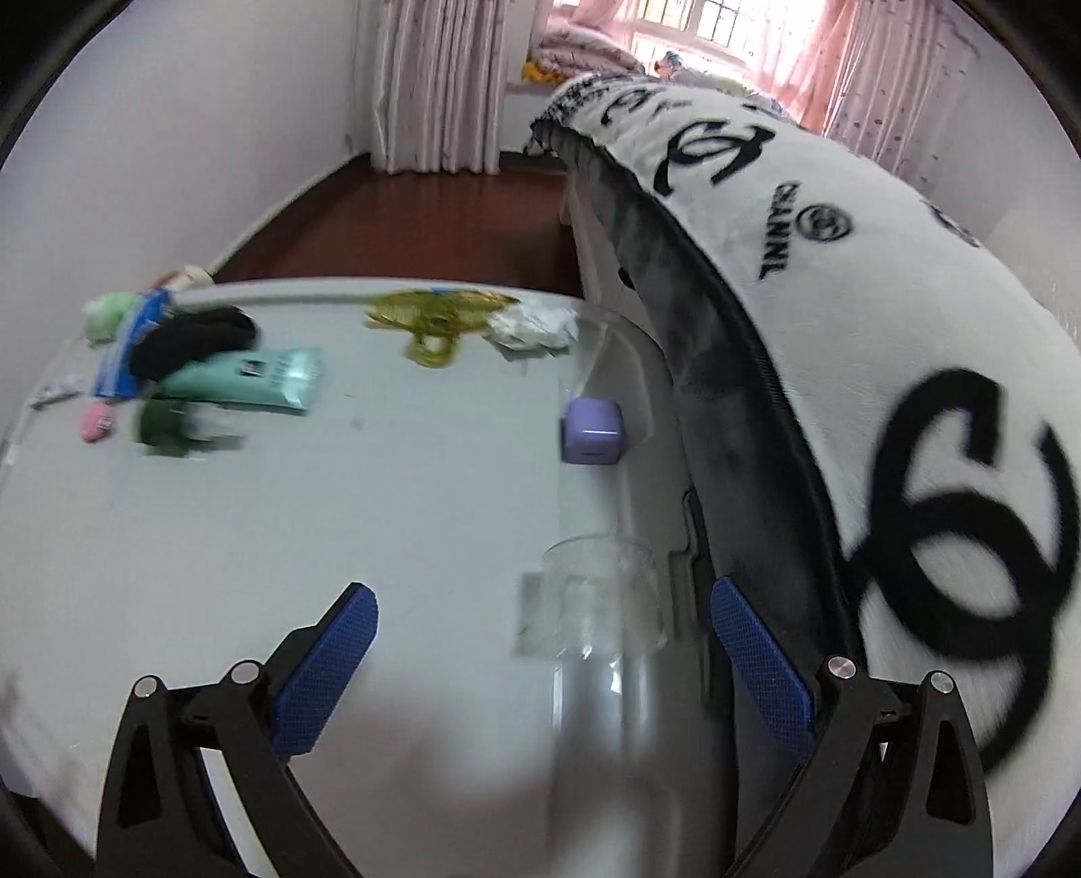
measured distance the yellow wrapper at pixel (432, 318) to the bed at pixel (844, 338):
9.2 inches
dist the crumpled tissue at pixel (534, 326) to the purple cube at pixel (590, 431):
3.2 inches
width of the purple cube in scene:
1.4 inches
